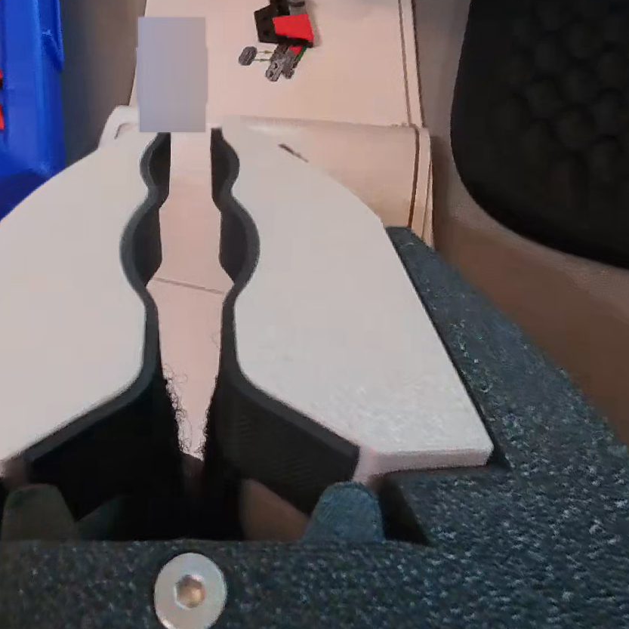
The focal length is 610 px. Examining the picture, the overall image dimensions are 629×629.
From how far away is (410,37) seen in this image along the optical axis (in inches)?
10.52

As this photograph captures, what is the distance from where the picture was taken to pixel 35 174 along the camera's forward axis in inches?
7.20

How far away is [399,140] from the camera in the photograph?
0.238 m

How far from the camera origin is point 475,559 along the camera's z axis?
6.6cm

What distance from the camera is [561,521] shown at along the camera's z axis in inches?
2.76

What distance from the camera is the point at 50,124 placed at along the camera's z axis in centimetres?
19.5
